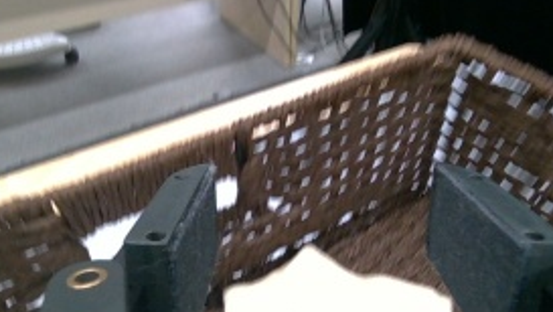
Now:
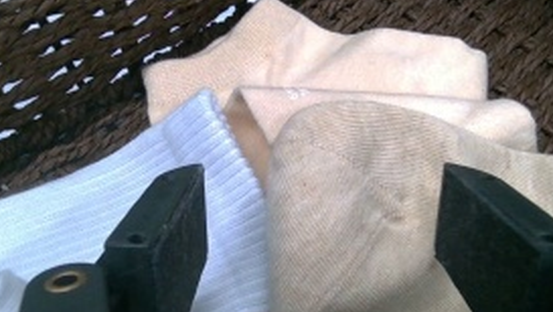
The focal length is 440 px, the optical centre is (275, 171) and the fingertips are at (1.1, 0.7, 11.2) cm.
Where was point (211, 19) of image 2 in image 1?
[270, 256]
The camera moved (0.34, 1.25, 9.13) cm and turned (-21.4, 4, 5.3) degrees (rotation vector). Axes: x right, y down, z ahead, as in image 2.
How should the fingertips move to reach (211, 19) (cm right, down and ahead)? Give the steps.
Same point in image 1: (270, 256)
Lens distortion: small
With the camera's turn undone = (270, 256) rotated by (21.4, -4, -5.3) degrees = (239, 91)
Shift in y = 91 − 19 = 72 px
Pixels from centre = 91 − 171 = -80 px
Depth = (focal length × move down − pixels from centre × move ahead) ÷ shift = (440 × 1.25 − (-80) × 9.13) ÷ 72 = (550 − (-730.4)) ÷ 72 = 1280.4 ÷ 72 = 17.8 cm
Right of the camera = (x − centre x) × depth ÷ focal length = (211 − 275) × 17.8 ÷ 440 = -2.6 cm
Down from the camera = (y − centre y) × depth ÷ focal length = (19 − 171) × 17.8 ÷ 440 = -6.1 cm
Offset = (right, down, depth) − fingertips = (-2.6, -6.1, 17.8) − (1.1, 0.7, 11.2) = (-3.7, -6.8, 6.6) cm
Is that point where the fingertips would close? no
